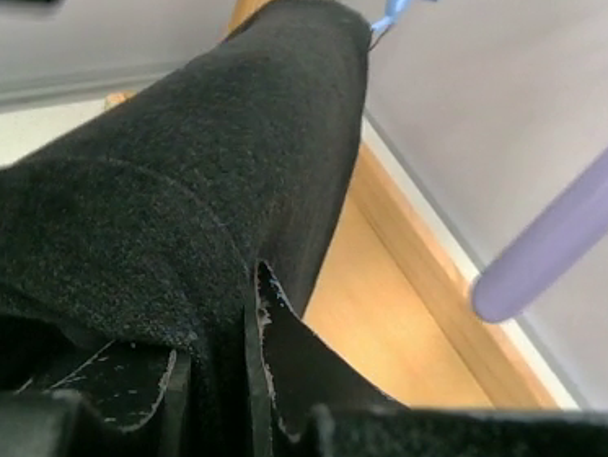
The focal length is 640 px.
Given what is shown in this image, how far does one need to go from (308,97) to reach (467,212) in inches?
21.91

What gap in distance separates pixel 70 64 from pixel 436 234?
1.389 ft

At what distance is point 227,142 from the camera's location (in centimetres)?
14.8

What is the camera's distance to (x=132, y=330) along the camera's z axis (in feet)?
0.32

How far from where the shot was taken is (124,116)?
149 mm

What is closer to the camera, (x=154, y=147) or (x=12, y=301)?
(x=12, y=301)

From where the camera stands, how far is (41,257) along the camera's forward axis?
0.336ft

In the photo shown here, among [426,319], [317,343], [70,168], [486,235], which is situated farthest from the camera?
[486,235]

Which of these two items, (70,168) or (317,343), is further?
(70,168)

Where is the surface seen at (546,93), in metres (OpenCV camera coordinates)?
(0.227, -0.127, 0.616)

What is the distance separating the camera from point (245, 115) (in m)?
0.16

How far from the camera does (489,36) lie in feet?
2.12

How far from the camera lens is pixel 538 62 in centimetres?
61.4

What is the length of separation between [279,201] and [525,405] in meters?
0.49

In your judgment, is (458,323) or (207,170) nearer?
(207,170)

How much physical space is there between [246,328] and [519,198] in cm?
61.4

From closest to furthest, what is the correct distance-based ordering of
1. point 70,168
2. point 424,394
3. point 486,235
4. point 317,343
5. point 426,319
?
point 317,343 → point 70,168 → point 424,394 → point 426,319 → point 486,235

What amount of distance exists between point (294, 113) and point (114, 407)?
0.13 meters

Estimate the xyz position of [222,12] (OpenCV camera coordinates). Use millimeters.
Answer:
(-94, -249, 718)

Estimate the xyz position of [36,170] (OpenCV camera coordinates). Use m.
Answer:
(-0.051, -0.011, 0.118)

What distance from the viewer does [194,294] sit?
0.10 m

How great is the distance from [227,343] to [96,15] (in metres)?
0.60

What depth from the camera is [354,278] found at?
0.61 m
